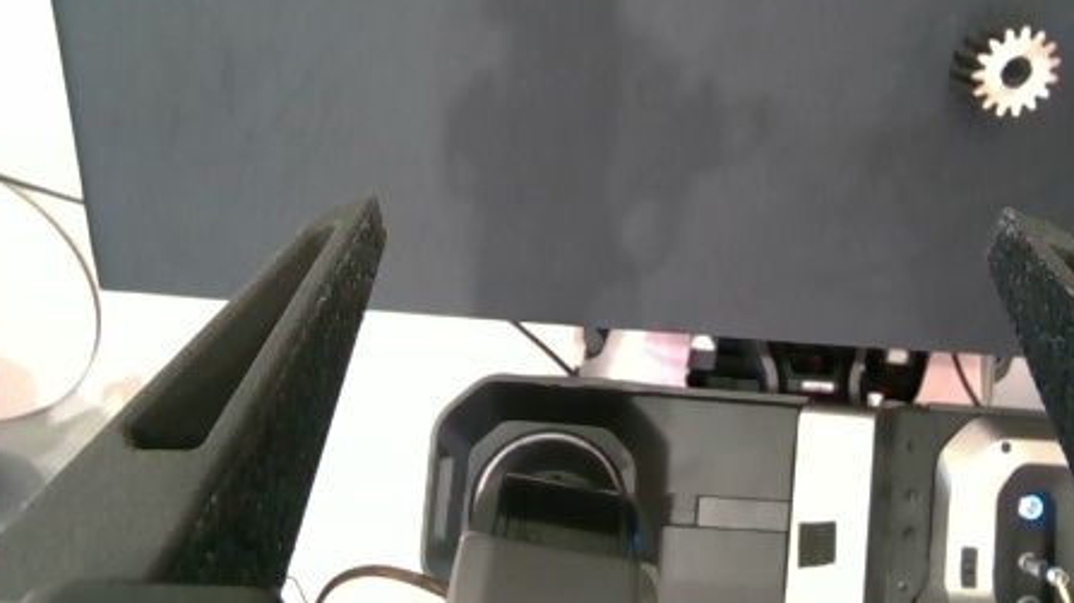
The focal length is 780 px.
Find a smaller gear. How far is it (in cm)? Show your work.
Location: (1003, 61)
Edge pixels: (961, 84), (1058, 62)
Span in the image = sqrt((1058 - 961)^2 + (84 - 62)^2) = 99 px
True span ≈ 4.4 cm
Depth = focal length * true span / span in the image = 780 * 4.4 / 99 = 34.7 cm
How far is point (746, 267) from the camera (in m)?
0.425
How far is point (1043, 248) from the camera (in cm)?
11.2
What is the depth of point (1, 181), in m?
1.188
